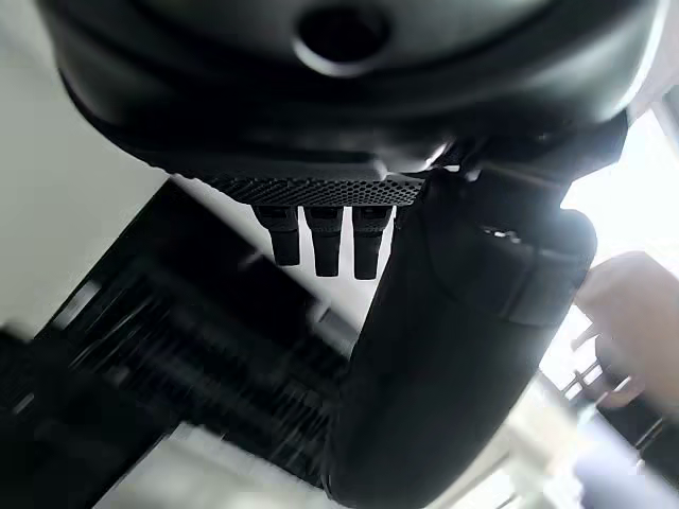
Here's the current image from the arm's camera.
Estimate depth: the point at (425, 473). Approx. 9.2 centimeters.
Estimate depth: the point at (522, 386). Approx. 7.9 centimeters.
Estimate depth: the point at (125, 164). Approx. 33.1 centimeters.
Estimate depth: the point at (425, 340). Approx. 7.6 centimeters.
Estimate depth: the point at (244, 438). Approx. 45.9 centimeters.
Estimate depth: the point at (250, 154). Approx. 6.1 centimeters.
